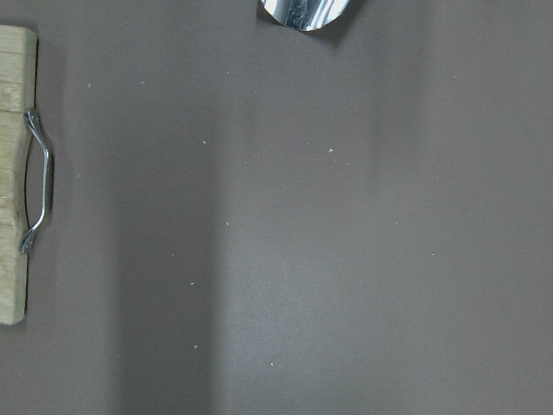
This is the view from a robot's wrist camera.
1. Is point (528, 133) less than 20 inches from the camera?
yes
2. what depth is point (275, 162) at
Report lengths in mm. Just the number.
326
